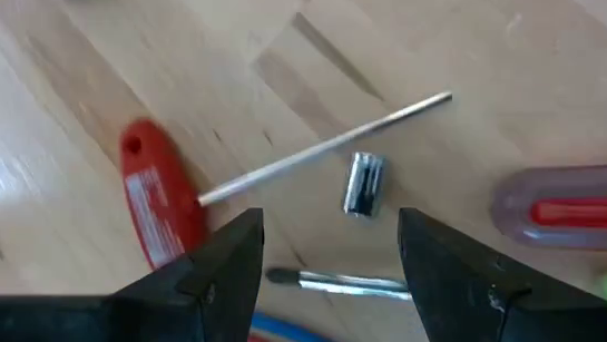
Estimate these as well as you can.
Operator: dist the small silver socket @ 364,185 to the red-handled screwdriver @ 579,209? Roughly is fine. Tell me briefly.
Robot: 60 mm
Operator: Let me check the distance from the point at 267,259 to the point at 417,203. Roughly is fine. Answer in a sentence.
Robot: I get 60 mm.
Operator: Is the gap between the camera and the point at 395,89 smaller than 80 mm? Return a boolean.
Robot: False
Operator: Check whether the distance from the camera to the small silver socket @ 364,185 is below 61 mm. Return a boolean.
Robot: False
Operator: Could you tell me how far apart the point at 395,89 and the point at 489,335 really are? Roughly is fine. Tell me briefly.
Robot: Roughly 86 mm.
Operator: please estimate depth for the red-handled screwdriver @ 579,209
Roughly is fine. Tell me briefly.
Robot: 95 mm or so.
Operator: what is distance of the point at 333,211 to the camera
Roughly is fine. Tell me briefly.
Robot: Depth: 135 mm.
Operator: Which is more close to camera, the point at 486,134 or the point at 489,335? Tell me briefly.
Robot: The point at 489,335, I think.
